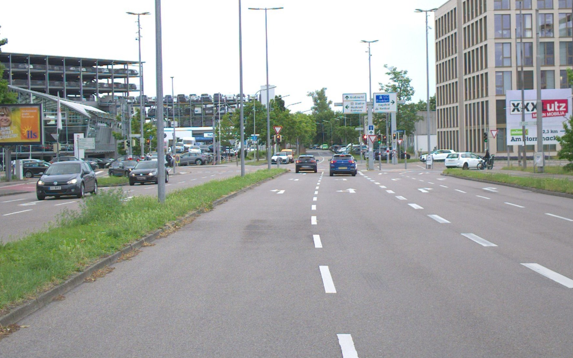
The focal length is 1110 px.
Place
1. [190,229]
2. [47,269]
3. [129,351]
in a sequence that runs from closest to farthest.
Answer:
[129,351], [47,269], [190,229]

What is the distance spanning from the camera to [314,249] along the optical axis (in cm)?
1753

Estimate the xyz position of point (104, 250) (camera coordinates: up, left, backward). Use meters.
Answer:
(-0.97, 2.49, -15.22)

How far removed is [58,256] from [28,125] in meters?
66.1

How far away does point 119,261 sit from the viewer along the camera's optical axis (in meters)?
15.3

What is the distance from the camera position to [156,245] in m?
17.9

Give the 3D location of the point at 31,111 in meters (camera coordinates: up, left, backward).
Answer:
(4.61, 17.60, -76.91)

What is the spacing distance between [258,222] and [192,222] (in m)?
1.40

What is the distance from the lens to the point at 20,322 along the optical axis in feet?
32.1

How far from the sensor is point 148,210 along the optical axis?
23.4 meters

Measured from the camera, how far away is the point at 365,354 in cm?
850

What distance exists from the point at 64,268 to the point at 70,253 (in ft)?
4.11

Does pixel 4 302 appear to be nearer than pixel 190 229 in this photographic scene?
Yes

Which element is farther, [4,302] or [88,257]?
[88,257]

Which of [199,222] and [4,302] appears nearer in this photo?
[4,302]

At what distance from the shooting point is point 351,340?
908 cm

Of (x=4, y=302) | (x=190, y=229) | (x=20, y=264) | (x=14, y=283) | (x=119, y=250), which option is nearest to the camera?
(x=4, y=302)

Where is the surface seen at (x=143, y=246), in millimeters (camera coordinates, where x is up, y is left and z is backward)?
(-1058, 2254, -17559)

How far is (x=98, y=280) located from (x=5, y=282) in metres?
2.25

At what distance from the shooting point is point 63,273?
12.4 m

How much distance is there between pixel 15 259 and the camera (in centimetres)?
1408

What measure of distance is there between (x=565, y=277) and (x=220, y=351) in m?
6.63

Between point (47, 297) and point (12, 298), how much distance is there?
33.8 inches
